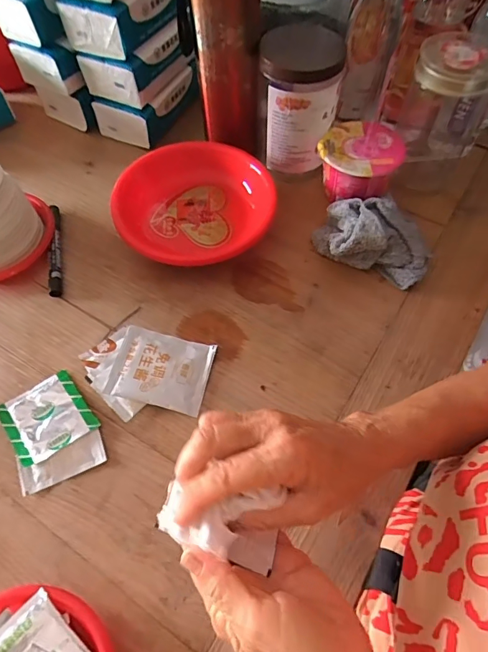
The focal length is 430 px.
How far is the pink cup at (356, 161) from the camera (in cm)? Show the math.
Opposite edges: (317, 152), (406, 152)
True size across the line of sight ≈ 11.1 cm
Size in pixels = 406 − 317 = 89 px
Depth = focal length × true size ÷ size in pixels = 430 × 11.1 ÷ 89 = 53.6 cm
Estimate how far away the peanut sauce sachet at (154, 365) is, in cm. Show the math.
Opposite edges: (116, 356), (207, 382)
True size across the line of sight ≈ 9.7 cm
Size in pixels = √((207 − 116)² + (382 − 356)²) = 95 px
Depth = focal length × true size ÷ size in pixels = 430 × 9.7 ÷ 95 = 43.9 cm
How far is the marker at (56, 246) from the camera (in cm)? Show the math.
Opposite edges: (55, 205), (55, 297)
True size across the line of sight ≈ 11.1 cm
Size in pixels = 297 − 205 = 92 px
Depth = focal length × true size ÷ size in pixels = 430 × 11.1 ÷ 92 = 51.9 cm
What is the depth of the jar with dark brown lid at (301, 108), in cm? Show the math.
Opposite edges: (302, 22), (301, 173)
True size across the line of sight ≈ 18.4 cm
Size in pixels = √((302 − 301)² + (173 − 22)²) = 151 px
Depth = focal length × true size ÷ size in pixels = 430 × 18.4 ÷ 151 = 52.4 cm
